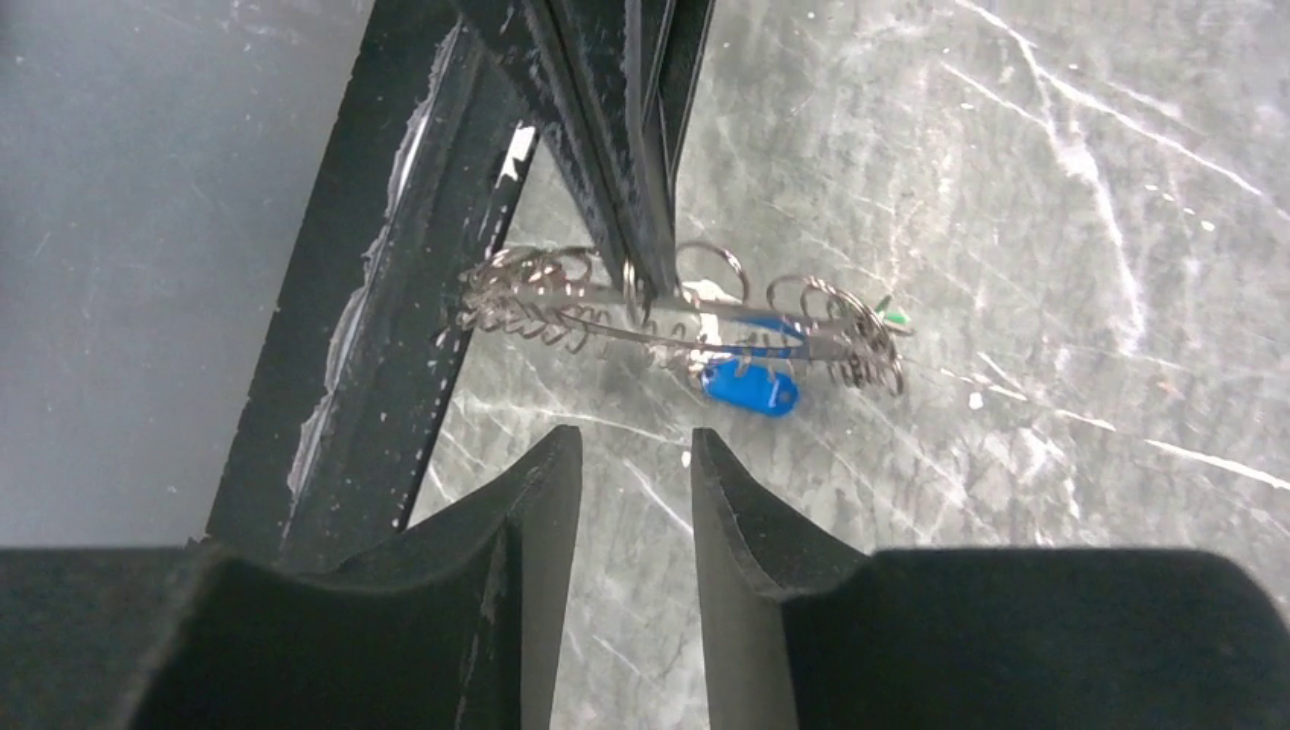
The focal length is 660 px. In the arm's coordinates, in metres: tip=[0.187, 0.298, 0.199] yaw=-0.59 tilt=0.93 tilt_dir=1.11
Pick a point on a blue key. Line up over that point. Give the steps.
Blue key: pixel (759, 391)
Spot straight below the gripper: (715, 416)
Error right in the image ≈ 0.023 m
Error up in the image ≈ 0.013 m
Image right, in the arm's axes = (cos(yaw), sin(yaw)) = (cos(-0.59), sin(-0.59)) = (0.831, -0.556)
Image up, in the arm's axes = (-sin(yaw), cos(yaw)) = (0.556, 0.831)
Move = error right × image right + error up × image up = 0.023 × (0.831, -0.556) + 0.013 × (0.556, 0.831) = (0.026, -0.002) m
Goal = tip + move = (0.187, 0.298) + (0.026, -0.002) = (0.213, 0.296) m
Distance to move = √(0.026² + (-0.002)²) = 0.026 m
Lined up before moving (within 0.02 m)? 0.026 ≥ 0.02, so no
